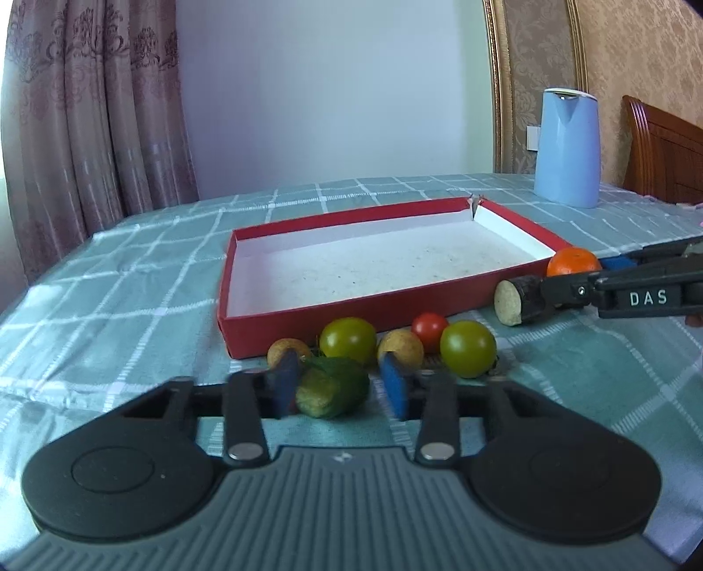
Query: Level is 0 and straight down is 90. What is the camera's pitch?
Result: ~29°.
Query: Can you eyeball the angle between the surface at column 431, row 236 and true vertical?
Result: ~88°.
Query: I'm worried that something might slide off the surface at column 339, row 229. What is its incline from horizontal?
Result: ~71°.
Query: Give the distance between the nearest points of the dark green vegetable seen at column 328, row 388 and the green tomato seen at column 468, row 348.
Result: ~5 cm.
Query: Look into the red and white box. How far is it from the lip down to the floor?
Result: ~3 cm.
